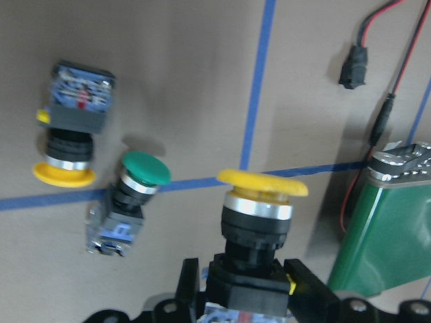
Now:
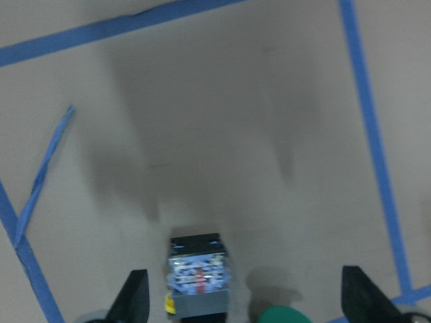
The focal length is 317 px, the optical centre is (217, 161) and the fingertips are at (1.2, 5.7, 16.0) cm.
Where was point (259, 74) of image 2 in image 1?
out of view
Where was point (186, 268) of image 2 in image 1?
[73, 81]
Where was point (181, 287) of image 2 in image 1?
[62, 97]
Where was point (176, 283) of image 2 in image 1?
[59, 92]
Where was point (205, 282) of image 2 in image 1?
[88, 100]
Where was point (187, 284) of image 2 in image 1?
[69, 96]
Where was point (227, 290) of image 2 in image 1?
[105, 115]
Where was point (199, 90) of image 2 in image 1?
out of view
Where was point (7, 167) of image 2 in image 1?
out of view
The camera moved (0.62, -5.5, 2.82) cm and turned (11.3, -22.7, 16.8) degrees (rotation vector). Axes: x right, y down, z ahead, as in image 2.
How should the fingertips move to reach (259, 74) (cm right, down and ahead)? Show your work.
Same point in image 1: out of view, so can't triangulate
Depth ≈ 19.8 cm
Right of the camera = (x − centre x) × depth / focal length = (259 − 217) × 19.8 / 317 = 2.6 cm
Down from the camera = (y − centre y) × depth / focal length = (74 − 161) × 19.8 / 317 = -5.4 cm
From the fingertips = (right, down, depth) − fingertips = (2.6, -5.4, 19.8) − (1.2, 5.7, 16.0) = (1.4, -11.1, 3.8) cm
Is that point where the fingertips would close? no
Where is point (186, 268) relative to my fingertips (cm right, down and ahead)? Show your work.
Same point in image 1: (73, 81)
Lens distortion: small
With the camera's turn undone = (73, 81) rotated by (-11.3, 22.7, -16.8) degrees = (201, 172)
Disparity in y = 172 − 268 = -96 px
Pixels from centre = 172 − 161 = 11 px
Depth = (focal length × move down − pixels from centre × move ahead) / disparity = (317 × (-5.5) − 11 × 2.82) / (-96) = (-1743.5 − 31.02) / (-96) = -1774.52 / (-96) = 18.5 cm
Right of the camera = (x − centre x) × depth / focal length = (186 − 217) × 18.5 / 317 = -1.8 cm
Down from the camera = (y − centre y) × depth / focal length = (268 − 161) × 18.5 / 317 = 6.2 cm
From the fingertips = (right, down, depth) − fingertips = (-1.8, 6.2, 18.5) − (1.2, 5.7, 16.0) = (-3.0, 0.5, 2.5) cm
Is that point where the fingertips would close? no
